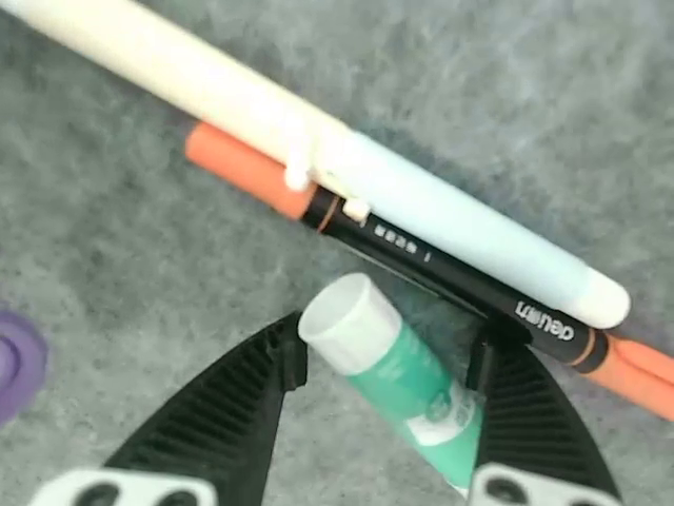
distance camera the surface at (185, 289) About 0.115 meters from the camera.
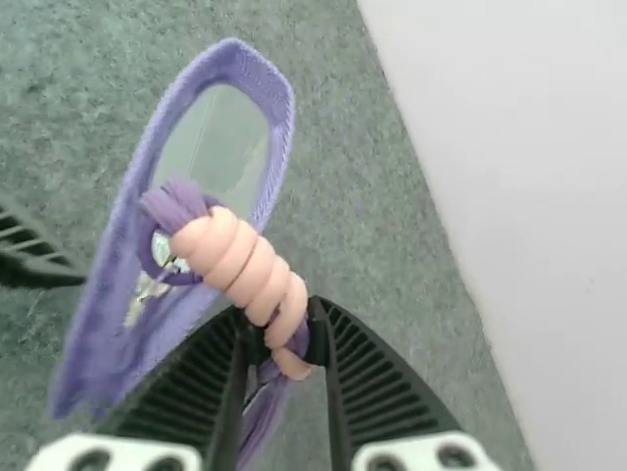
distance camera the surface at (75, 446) About 0.065 meters from the camera.
